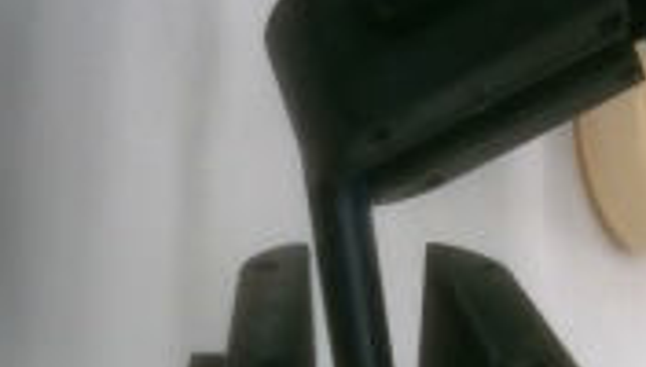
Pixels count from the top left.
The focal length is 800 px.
Of the two, pixel (478, 141) and pixel (633, 200), which one is farther back?
Options: pixel (633, 200) | pixel (478, 141)
pixel (633, 200)
Work out how far pixel (273, 280) is from the camera's viewpoint.
Options: 0.277 m | 0.092 m | 0.053 m | 0.160 m
0.092 m
Verify: pixel (122, 299) has smaller depth from the camera than pixel (478, 354).
Options: No | Yes
No
Estimate how far from the lens pixel (255, 185) is.
Options: 0.087 m | 0.188 m
0.188 m
What's the camera's distance to pixel (225, 177)?
Options: 0.181 m | 0.327 m
0.181 m
